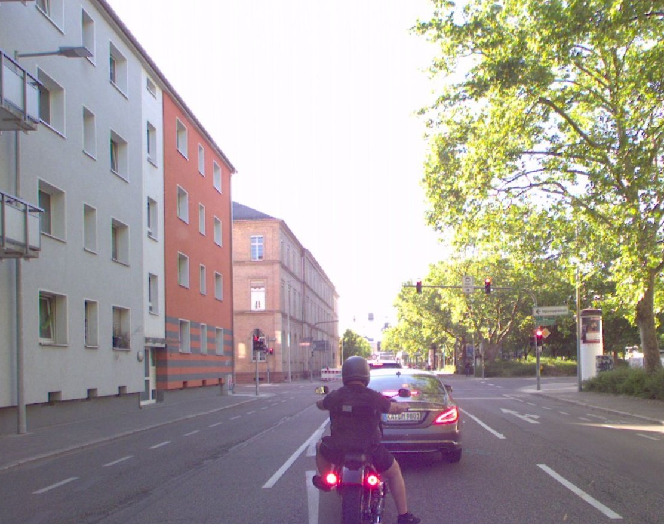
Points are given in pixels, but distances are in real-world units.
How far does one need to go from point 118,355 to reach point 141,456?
9.13 metres

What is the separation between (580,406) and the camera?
19.3 meters

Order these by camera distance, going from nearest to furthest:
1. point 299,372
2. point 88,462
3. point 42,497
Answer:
point 42,497 → point 88,462 → point 299,372

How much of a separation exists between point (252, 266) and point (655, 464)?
144ft

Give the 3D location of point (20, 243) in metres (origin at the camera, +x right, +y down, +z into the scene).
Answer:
(-6.24, -0.27, 12.52)

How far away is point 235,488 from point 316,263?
206ft

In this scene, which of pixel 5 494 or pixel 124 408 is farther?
pixel 124 408

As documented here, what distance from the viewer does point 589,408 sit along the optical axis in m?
18.3

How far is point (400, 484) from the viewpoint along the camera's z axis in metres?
5.05

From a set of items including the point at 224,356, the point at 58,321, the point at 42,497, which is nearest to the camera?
the point at 42,497

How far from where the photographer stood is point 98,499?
691 cm

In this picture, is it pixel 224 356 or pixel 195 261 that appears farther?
pixel 224 356

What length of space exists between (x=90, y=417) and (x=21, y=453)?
257 inches

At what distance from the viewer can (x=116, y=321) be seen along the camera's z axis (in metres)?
19.4

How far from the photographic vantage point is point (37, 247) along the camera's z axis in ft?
42.9

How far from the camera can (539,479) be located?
691 cm

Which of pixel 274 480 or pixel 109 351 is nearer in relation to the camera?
pixel 274 480

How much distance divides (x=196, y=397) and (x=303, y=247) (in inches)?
1415

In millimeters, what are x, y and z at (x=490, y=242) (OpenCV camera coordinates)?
(6599, -713, 23834)

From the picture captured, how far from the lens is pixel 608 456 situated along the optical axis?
332 inches

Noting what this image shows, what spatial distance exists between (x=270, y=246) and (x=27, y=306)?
35933mm

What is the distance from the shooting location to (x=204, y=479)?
301 inches

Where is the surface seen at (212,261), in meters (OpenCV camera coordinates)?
(-5.71, 0.11, 29.33)
